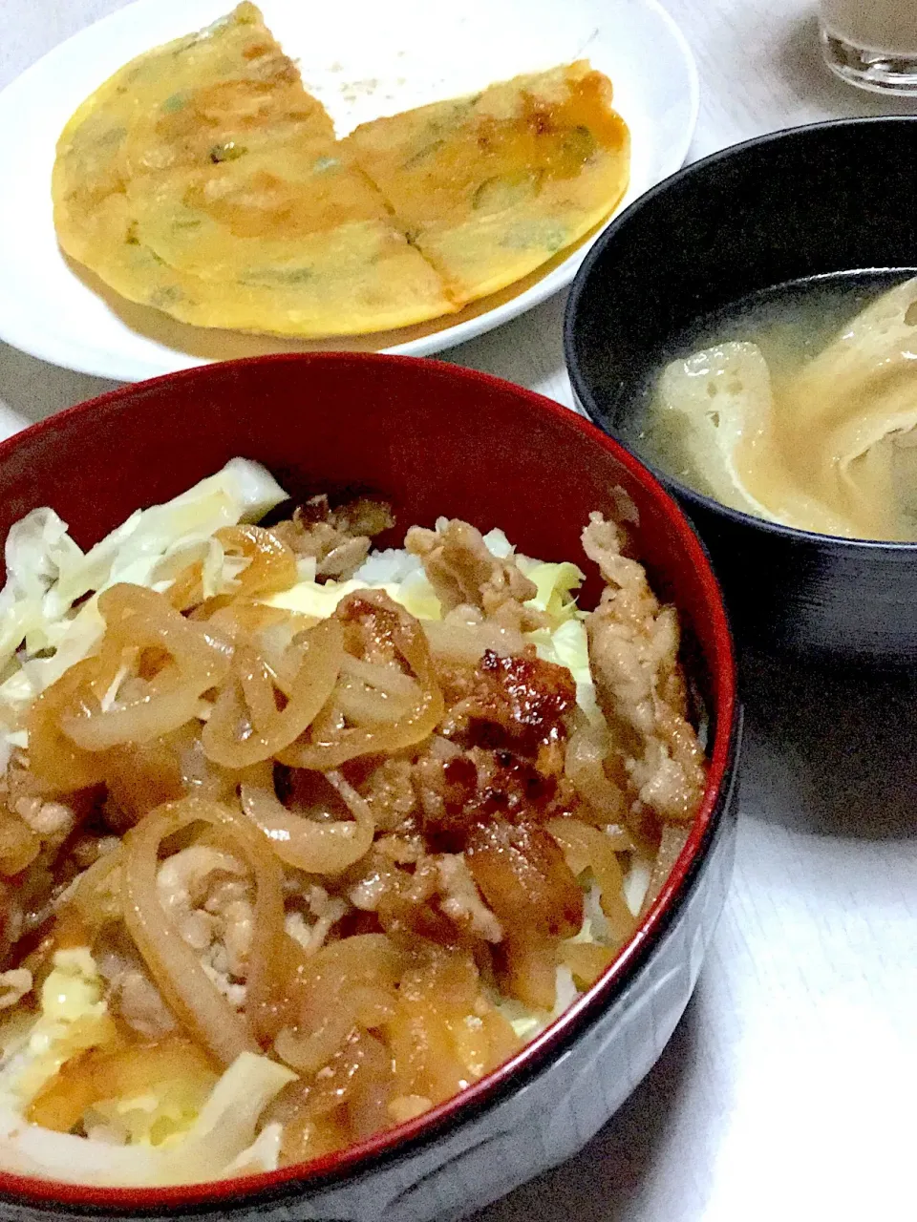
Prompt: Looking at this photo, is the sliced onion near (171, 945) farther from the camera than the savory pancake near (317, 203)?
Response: no

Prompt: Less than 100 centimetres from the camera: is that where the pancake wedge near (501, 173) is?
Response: yes

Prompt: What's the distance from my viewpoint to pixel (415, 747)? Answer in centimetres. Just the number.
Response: 34

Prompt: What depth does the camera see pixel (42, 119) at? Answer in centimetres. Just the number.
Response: 55

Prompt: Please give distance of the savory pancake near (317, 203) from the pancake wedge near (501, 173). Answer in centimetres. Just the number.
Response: 5

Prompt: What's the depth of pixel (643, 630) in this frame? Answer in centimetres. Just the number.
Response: 34

